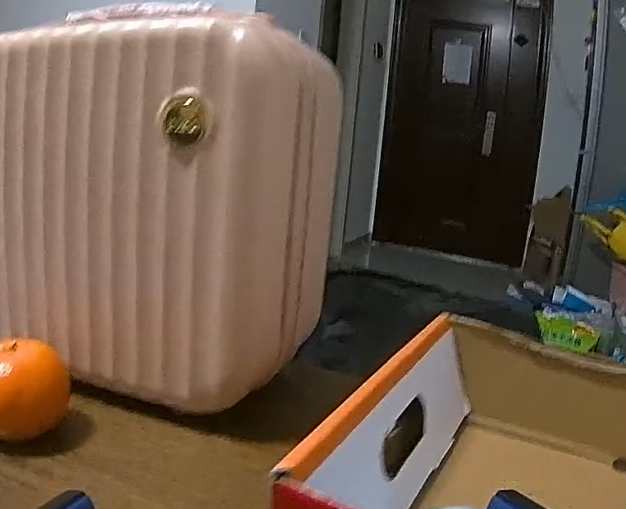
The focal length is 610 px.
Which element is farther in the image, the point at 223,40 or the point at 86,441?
the point at 86,441

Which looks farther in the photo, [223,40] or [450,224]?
[450,224]

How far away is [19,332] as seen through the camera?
1.237 ft

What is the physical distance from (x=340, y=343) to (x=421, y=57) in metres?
3.77

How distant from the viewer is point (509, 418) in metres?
0.38

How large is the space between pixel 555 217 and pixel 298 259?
12.944ft

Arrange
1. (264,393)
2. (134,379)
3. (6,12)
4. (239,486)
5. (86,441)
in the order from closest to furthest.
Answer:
(239,486), (86,441), (134,379), (264,393), (6,12)

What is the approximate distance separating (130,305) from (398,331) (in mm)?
841

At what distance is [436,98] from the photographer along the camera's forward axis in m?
4.47

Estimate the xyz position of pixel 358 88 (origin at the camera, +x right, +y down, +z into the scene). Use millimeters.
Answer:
(306, -1111, 3986)

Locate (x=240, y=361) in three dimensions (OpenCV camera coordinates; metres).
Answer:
(-0.040, 0.059, 0.337)

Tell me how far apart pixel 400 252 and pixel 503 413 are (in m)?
4.34

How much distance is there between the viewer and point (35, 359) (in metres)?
0.31

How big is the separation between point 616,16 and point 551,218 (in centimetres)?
180.2

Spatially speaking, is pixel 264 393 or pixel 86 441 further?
pixel 264 393

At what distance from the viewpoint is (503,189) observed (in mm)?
4424

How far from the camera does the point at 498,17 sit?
4198mm

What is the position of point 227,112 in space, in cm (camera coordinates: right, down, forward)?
(-4.2, -7.3, 30.3)

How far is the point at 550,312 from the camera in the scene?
2527 mm

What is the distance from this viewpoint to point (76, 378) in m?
0.37

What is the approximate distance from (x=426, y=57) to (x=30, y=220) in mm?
4468

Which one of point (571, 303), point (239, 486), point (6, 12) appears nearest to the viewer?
point (239, 486)

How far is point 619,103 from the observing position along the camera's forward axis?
2487 mm
